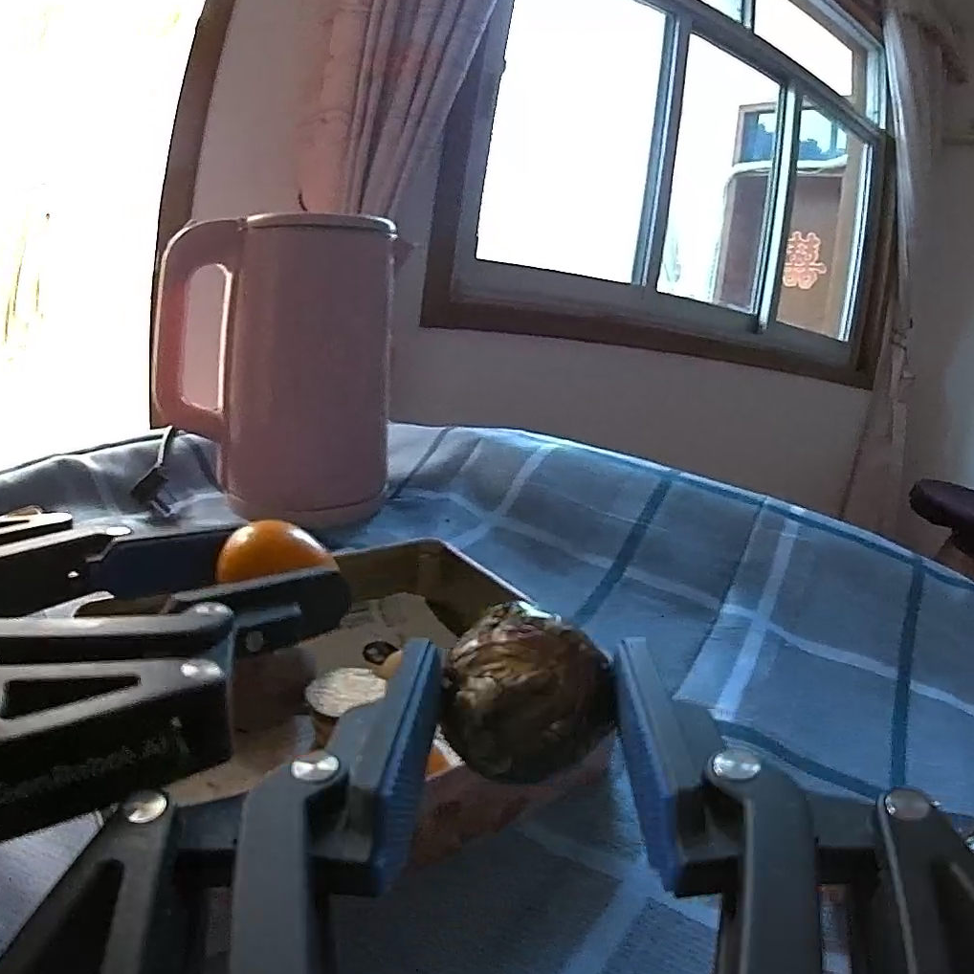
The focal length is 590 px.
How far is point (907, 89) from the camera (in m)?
1.44
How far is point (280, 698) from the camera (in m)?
0.21
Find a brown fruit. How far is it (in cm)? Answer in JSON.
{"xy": [530, 704], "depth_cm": 11.0}
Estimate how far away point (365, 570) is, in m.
0.30
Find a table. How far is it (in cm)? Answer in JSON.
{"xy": [827, 666], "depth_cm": 30.6}
